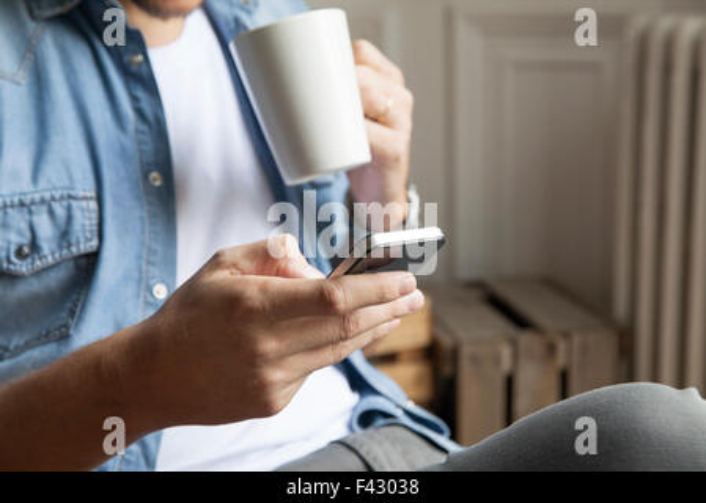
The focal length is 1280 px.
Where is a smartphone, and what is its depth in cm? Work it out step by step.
Position in the image: (393, 252)
Edge pixels: (329, 274), (444, 242)
Size in pixels = √((444 - 329)² + (274 - 242)²) = 119 px
Physical size ≈ 7.1 cm
Distance = focal length × physical size / size in pixels = 1280 × 7.1 / 119 = 76.4 cm
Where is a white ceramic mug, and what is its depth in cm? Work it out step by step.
Position in the image: (305, 93)
Edge pixels: (286, 18), (327, 173)
Size in pixels = √((327 - 286)² + (173 - 18)²) = 160 px
Physical size ≈ 11.7 cm
Distance = focal length × physical size / size in pixels = 1280 × 11.7 / 160 = 93.6 cm
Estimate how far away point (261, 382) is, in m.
0.797
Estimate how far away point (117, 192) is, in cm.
99.2
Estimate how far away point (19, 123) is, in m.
0.962
